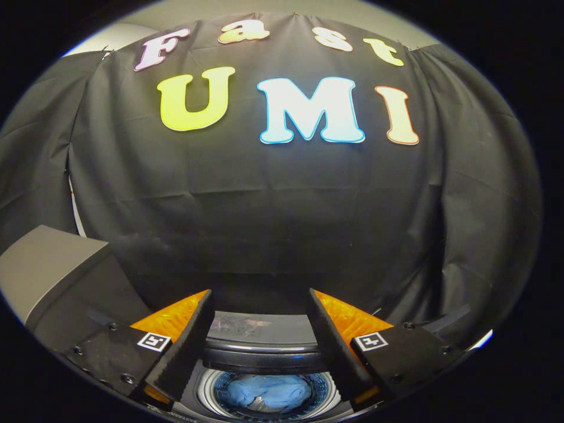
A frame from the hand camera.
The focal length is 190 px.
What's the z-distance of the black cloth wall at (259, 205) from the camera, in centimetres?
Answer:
67.3 centimetres.
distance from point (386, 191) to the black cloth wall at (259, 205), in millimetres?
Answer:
492 millimetres.
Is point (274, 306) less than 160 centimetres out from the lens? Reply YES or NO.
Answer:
YES.
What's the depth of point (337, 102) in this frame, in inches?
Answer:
21.7 inches.
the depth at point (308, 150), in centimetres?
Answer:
61.2 centimetres.
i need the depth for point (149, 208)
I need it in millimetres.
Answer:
627 millimetres.
